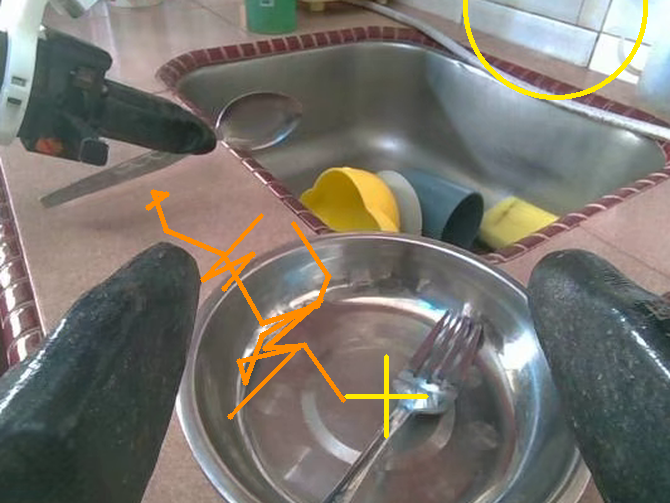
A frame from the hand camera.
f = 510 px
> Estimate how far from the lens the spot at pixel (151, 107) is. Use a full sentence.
The z-distance from the camera to the spot at pixel (151, 107) is 284 millimeters.
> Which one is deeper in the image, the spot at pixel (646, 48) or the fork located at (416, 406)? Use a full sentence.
Out of the fork located at (416, 406) and the spot at pixel (646, 48), the one further from the camera is the spot at pixel (646, 48).
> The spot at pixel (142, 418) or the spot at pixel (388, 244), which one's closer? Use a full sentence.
Of the spot at pixel (388, 244) and the spot at pixel (142, 418), the one in front from the camera's view is the spot at pixel (142, 418).
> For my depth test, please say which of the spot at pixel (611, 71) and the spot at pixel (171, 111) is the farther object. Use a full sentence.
Of the spot at pixel (611, 71) and the spot at pixel (171, 111), the one farther from the camera is the spot at pixel (611, 71).
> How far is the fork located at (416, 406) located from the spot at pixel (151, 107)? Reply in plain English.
Straight-line distance, the fork located at (416, 406) to the spot at pixel (151, 107): 213 millimeters.
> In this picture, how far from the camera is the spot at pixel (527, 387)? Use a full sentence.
As far as I can tell, the spot at pixel (527, 387) is 193 millimeters from the camera.
